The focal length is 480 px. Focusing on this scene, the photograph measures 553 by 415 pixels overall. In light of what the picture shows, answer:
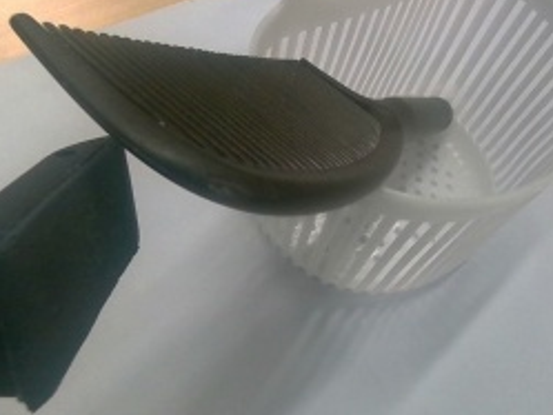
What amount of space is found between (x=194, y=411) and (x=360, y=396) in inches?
2.49

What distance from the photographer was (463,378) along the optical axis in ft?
0.635

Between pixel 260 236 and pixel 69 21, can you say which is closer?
pixel 260 236

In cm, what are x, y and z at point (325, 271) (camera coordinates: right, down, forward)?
(2.0, 2.6, 19.3)

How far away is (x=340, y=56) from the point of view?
0.621 ft

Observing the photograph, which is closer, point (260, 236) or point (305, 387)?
point (305, 387)

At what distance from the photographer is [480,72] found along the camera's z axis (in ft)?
0.722

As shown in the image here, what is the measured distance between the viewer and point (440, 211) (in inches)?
4.96

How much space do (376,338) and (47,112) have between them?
7.20 inches

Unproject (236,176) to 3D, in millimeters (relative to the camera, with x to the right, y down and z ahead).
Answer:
(-6, -5, 74)

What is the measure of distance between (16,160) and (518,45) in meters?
0.225

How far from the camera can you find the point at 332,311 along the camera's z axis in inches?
7.96

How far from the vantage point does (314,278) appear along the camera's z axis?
208mm

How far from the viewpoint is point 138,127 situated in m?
0.071

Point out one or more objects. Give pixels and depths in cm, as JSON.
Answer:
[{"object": "ribbed dark scoop", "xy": [236, 123], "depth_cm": 9.0}]

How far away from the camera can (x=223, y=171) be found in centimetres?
7.3

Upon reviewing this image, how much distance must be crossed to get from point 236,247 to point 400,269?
74mm
